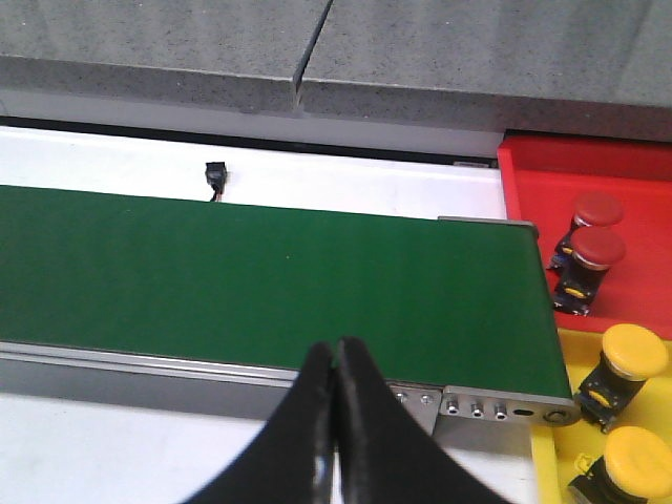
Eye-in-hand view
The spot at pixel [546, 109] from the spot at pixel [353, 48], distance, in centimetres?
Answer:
Approximately 21.5cm.
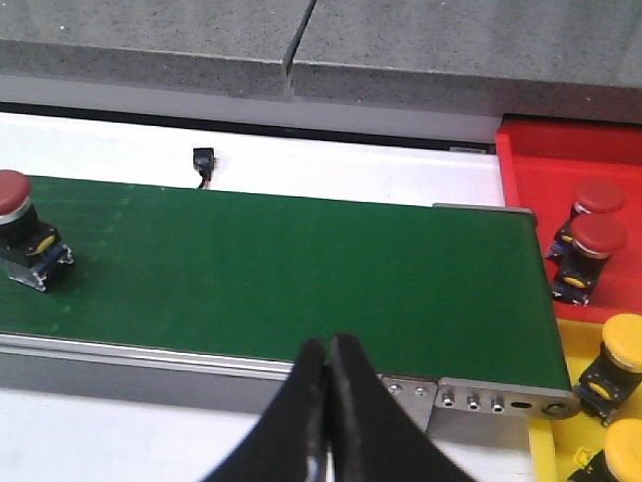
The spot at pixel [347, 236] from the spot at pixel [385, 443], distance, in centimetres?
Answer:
Approximately 32.1cm.
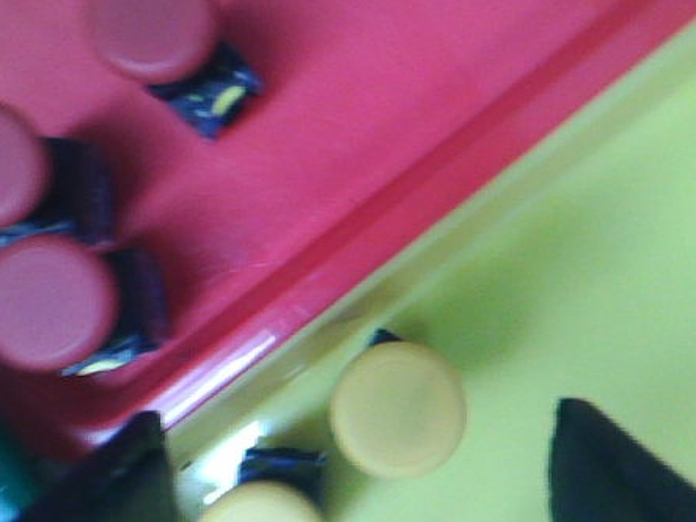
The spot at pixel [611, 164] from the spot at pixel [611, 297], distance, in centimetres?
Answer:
Approximately 5.1cm.
